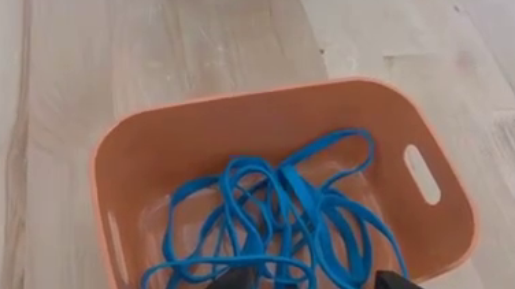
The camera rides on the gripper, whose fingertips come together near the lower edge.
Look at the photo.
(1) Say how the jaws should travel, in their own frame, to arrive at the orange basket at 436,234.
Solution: Move 66 mm right, 31 mm down and 99 mm forward.
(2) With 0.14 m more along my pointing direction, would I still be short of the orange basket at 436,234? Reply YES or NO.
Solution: NO
